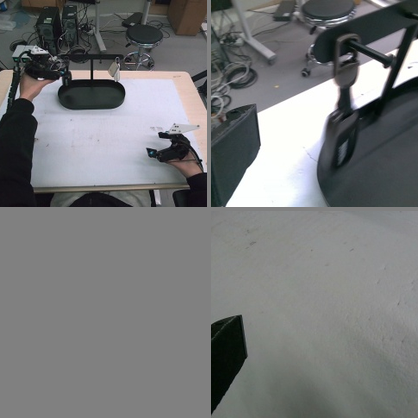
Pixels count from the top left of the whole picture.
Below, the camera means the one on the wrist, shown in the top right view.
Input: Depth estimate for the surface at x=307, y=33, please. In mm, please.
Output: Roughly 1764 millimetres
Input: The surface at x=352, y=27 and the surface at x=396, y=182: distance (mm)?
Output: Roughly 203 millimetres
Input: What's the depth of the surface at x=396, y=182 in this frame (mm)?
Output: Roughly 235 millimetres
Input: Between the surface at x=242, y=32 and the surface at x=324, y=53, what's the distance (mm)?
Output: Roughly 1845 millimetres
